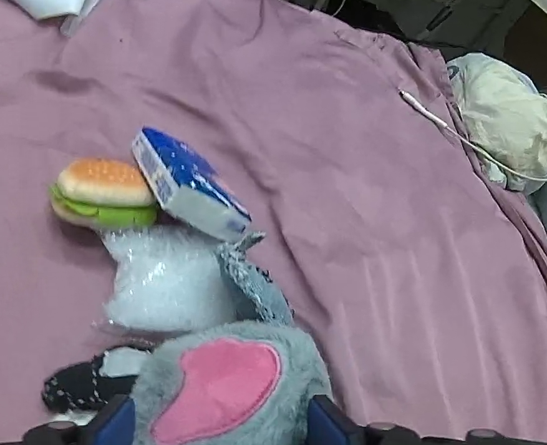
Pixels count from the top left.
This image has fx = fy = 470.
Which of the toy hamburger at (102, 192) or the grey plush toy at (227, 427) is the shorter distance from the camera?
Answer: The grey plush toy.
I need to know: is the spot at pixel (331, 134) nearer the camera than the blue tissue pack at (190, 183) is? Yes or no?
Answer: No.
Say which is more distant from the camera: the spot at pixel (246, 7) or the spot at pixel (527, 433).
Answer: The spot at pixel (246, 7).
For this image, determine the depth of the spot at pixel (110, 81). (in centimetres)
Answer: 33.1 centimetres.
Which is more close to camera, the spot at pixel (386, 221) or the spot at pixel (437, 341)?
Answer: The spot at pixel (437, 341).
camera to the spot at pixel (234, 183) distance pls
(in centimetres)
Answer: 30.7 centimetres.
